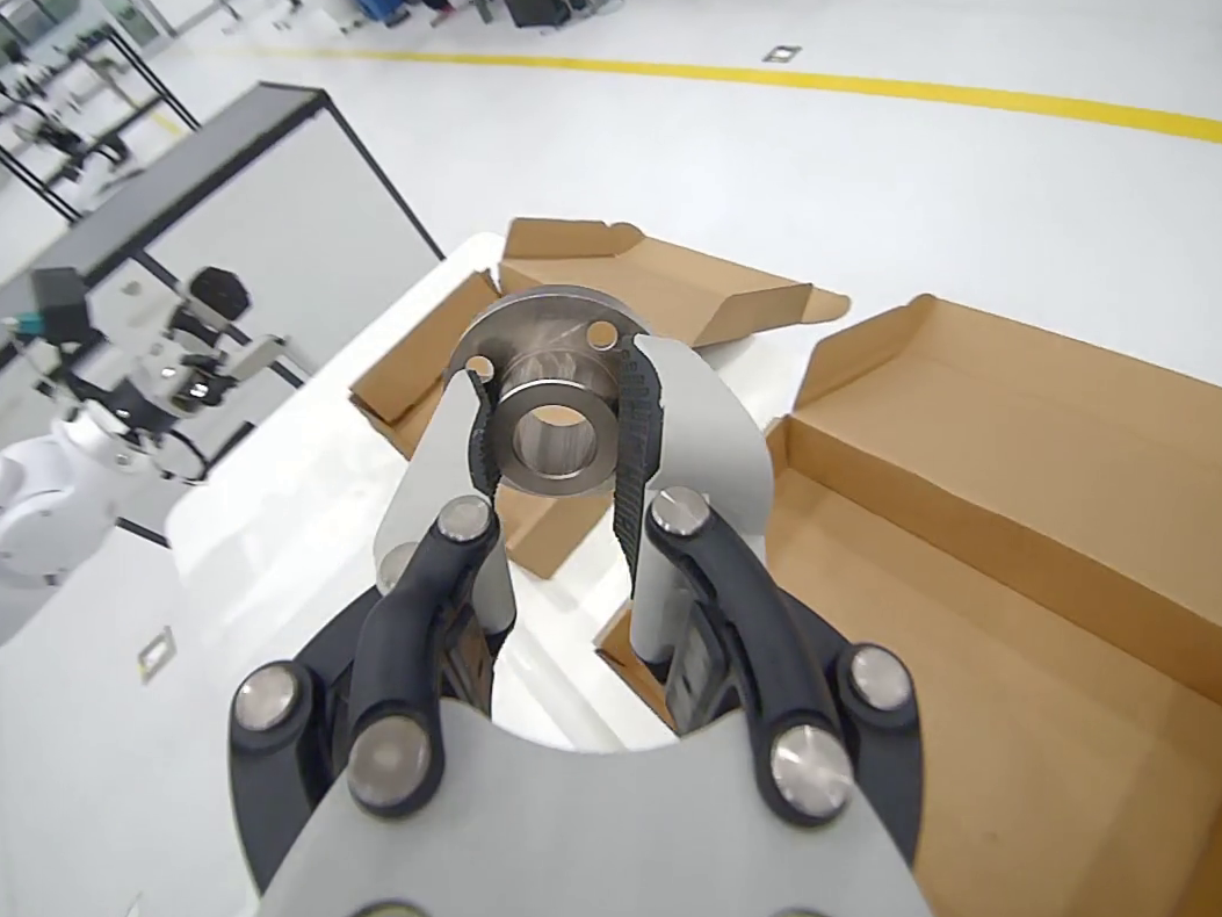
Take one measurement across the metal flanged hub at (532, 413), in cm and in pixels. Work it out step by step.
Actual size ≈ 5.1 cm
Edge pixels: (516, 488), (560, 287)
Apparent size = √((560 − 516)² + (488 − 287)²) = 206 px
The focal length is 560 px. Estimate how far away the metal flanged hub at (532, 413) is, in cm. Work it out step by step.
Depth = focal length × actual size / apparent size = 560 × 5.1 / 206 = 13.9 cm
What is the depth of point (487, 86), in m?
3.181
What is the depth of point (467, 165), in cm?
266.7
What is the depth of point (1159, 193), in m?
1.254
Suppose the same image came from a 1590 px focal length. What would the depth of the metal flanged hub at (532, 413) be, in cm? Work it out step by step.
Depth = focal length × actual size / apparent size = 1590 × 5.1 / 206 = 39.4 cm
